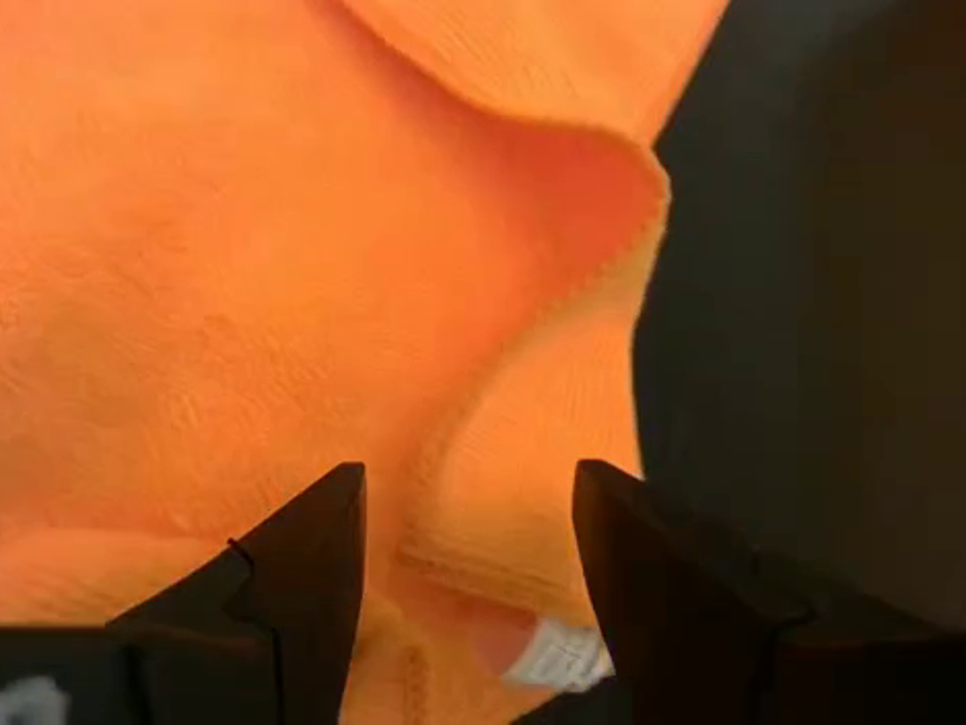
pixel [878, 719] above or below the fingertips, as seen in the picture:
Below
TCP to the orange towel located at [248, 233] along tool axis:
37 mm
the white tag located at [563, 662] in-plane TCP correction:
18 mm to the right; 35 mm down
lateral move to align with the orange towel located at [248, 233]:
42 mm to the left
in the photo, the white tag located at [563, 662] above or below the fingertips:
Below
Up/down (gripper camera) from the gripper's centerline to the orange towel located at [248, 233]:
Up
